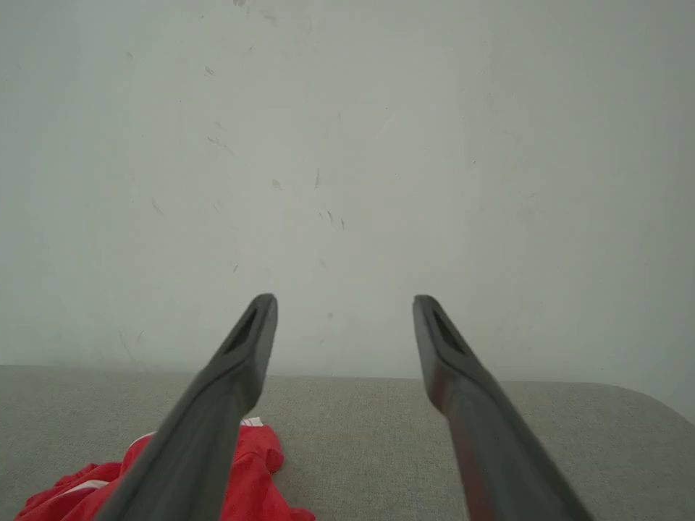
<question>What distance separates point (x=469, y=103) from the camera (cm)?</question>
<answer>47.6 cm.</answer>
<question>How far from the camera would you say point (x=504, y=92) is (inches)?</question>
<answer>18.4 in.</answer>
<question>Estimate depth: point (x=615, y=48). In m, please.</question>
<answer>0.438 m.</answer>
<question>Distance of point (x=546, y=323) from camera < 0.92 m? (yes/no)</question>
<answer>Yes.</answer>
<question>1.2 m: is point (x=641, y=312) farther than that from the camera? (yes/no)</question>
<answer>No.</answer>
